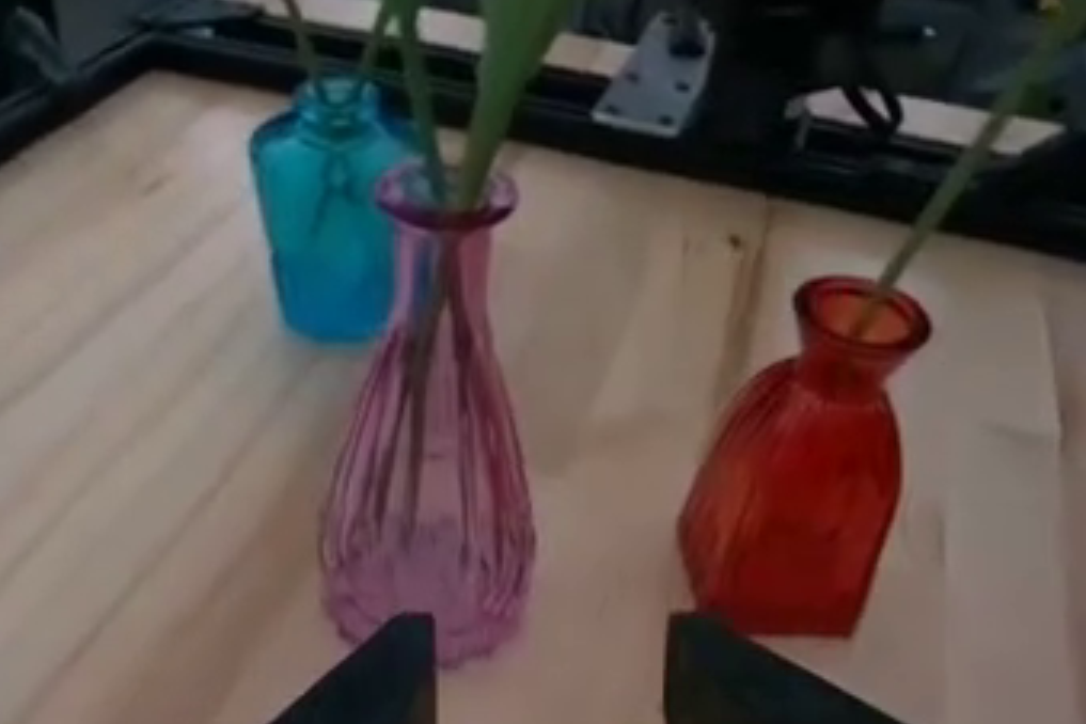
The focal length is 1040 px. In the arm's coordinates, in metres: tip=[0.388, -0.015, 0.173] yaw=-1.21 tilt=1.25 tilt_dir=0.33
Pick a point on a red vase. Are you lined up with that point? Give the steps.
Red vase: at (789, 453)
Where the gripper would land if it went straight down: below the picture
Error right in the picture ≈ 0.092 m
Error up in the picture ≈ 0.167 m
Picture right, in the arm's axes = (cos(yaw), sin(yaw)) = (cos(-1.21), sin(-1.21)) = (0.353, -0.936)
Picture up, in the arm's axes = (-sin(yaw), cos(yaw)) = (0.936, 0.353)
Move = error right × picture right + error up × picture up = 0.092 × (0.353, -0.936) + 0.167 × (0.936, 0.353) = (0.189, -0.027) m
New position = tip + move = (0.388, -0.015) + (0.189, -0.027) = (0.577, -0.042) m
Distance to move = √(0.189² + (-0.027)²) = 0.191 m
Lined up (within 0.02 m)? 0.191 ≥ 0.02, so no
